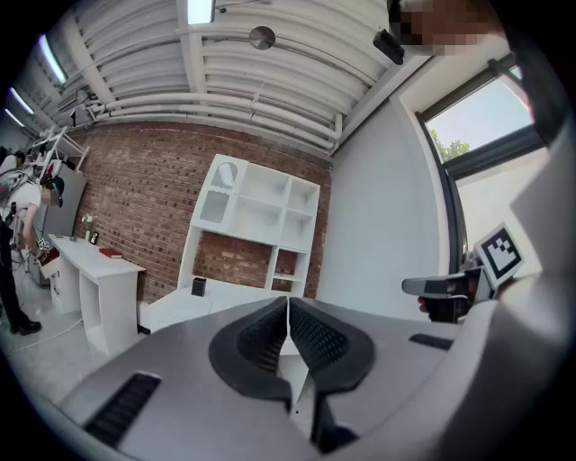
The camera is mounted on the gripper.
Q: Is point (299,120) less than 30 inches away from where the picture was taken?
A: No.
Q: Is point (223,187) less than 27 inches away from where the picture was taken?
A: No.
Q: Is point (206,218) less than 26 inches away from where the picture was taken?
A: No.
Q: Is point (371,298) less than 20 inches away from where the picture was taken?
A: No.
Q: Is point (328,323) less than 1.9 inches away from where the picture was taken?
A: No.
Q: Is point (341,264) less than 30 inches away from where the picture was taken?
A: No.
Q: Tell me how far into the scene point (222,251) sits, measured from the camera. Answer in inches. No need to be exact. Reply in plain English.
A: Roughly 49 inches.
Q: how far away is point (341,264) from point (299,120)
Answer in inches. No need to be exact. Reply in plain English.
A: They're about 60 inches apart.
